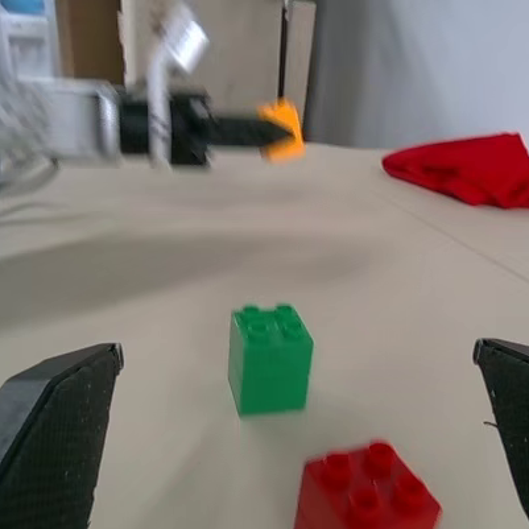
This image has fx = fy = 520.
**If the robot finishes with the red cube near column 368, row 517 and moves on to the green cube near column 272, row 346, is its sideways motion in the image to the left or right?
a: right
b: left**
b: left

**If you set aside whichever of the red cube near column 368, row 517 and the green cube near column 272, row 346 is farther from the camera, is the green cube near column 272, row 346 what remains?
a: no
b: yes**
a: no

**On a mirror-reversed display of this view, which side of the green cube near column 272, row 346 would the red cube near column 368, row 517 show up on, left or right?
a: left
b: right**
a: left

